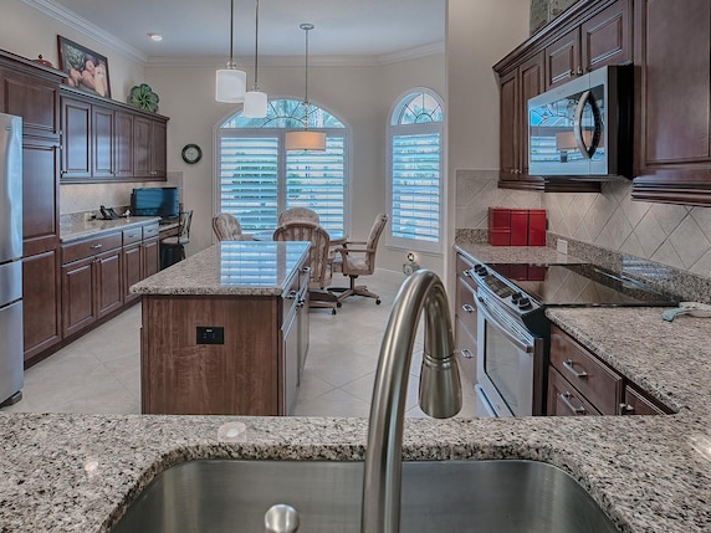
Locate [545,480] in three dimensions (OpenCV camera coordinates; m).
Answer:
(0.32, 0.36, 0.99)

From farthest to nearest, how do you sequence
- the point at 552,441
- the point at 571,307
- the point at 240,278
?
the point at 240,278, the point at 571,307, the point at 552,441

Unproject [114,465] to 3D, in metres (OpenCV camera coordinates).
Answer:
(-0.37, 0.31, 0.92)

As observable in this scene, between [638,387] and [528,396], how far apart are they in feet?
2.92

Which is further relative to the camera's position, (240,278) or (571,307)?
(240,278)

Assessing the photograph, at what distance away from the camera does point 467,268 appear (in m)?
3.92

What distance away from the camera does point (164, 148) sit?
7820 mm

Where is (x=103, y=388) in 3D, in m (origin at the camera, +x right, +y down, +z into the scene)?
(-1.63, 0.79, 3.86)

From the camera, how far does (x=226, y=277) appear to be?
282 cm

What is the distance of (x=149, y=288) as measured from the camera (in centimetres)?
257

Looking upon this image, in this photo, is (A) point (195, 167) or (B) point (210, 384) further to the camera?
(A) point (195, 167)

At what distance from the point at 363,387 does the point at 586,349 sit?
2.20 m

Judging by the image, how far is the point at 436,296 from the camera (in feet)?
2.27

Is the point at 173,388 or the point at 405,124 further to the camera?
the point at 405,124

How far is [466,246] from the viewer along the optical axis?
14.0 feet

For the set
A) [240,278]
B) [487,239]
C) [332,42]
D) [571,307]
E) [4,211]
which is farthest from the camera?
[332,42]

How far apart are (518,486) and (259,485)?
44 centimetres

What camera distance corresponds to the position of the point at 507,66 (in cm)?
410

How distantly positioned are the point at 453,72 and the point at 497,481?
3.82m

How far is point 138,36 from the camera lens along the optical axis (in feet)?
21.9

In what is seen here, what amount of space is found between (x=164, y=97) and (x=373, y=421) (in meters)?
8.03

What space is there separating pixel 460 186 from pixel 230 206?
4297 mm

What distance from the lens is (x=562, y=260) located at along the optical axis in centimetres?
361
